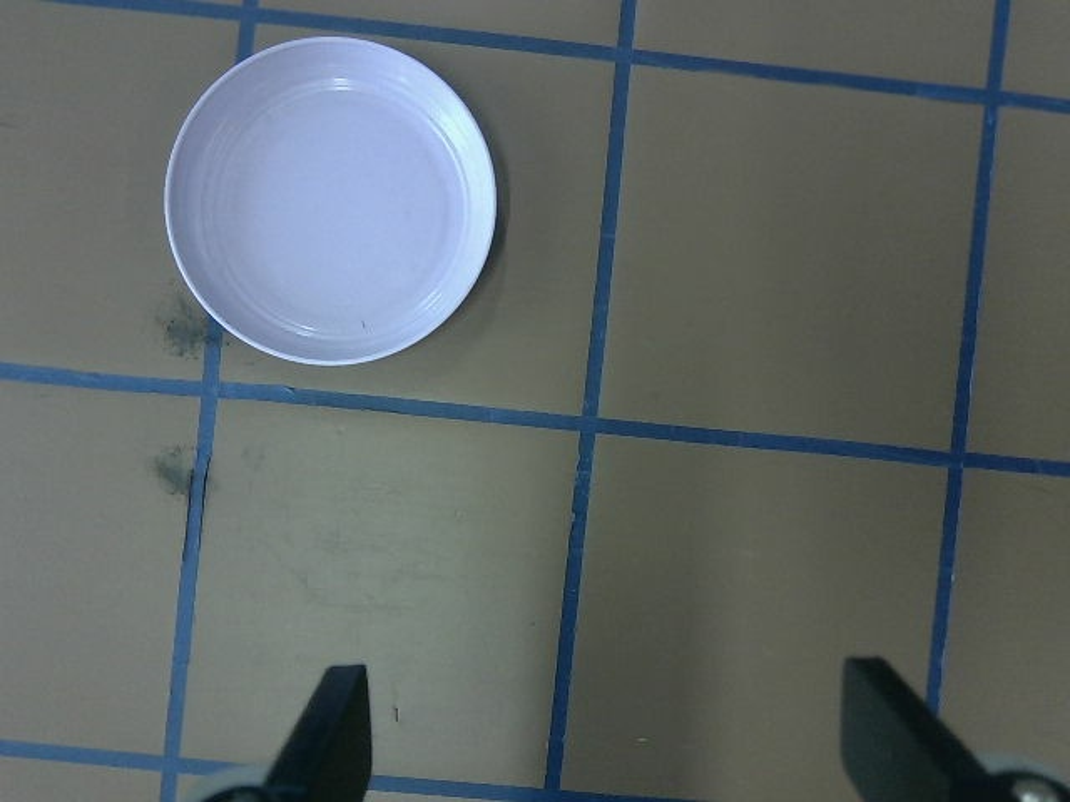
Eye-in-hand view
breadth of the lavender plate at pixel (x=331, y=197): 19.9 cm
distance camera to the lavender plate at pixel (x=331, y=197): 48.4 cm
